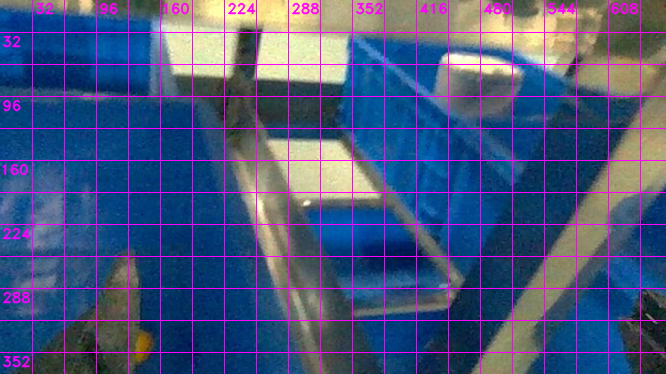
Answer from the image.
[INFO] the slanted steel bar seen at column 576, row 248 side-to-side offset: right by 0.104 meters
